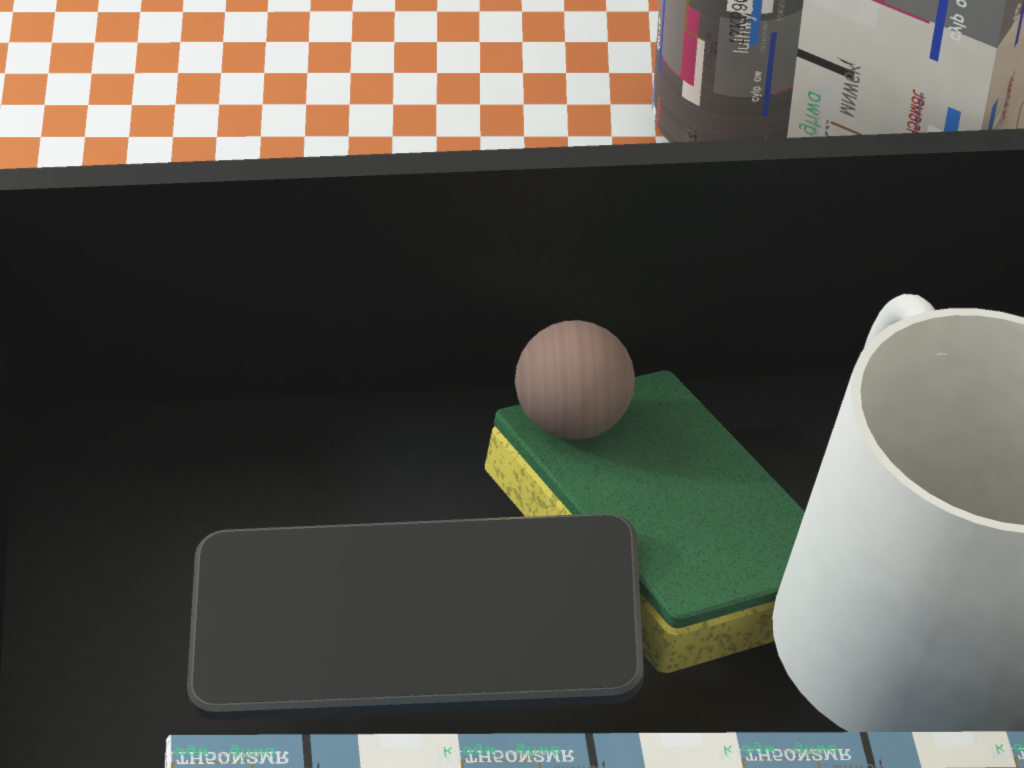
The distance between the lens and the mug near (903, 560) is 87.6cm.
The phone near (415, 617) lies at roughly 94.9cm from the camera.
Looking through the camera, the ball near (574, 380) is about 98.5cm away.
